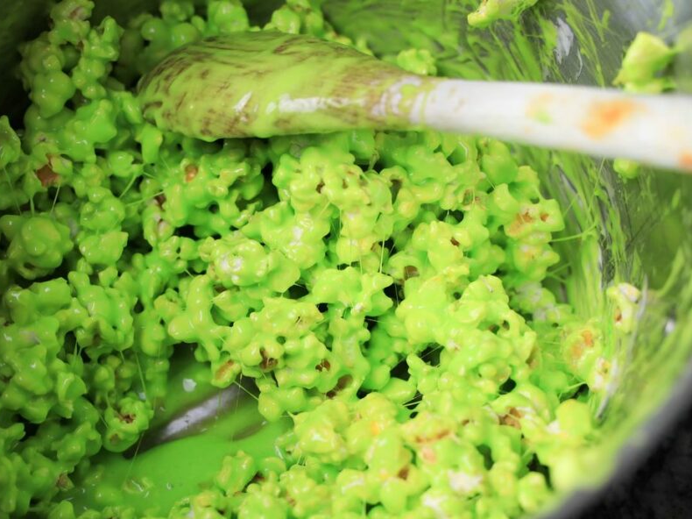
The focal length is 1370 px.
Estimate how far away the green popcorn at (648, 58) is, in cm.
48.3
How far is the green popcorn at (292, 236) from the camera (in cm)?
55.1
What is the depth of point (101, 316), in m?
0.548
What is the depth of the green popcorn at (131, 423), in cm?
55.5
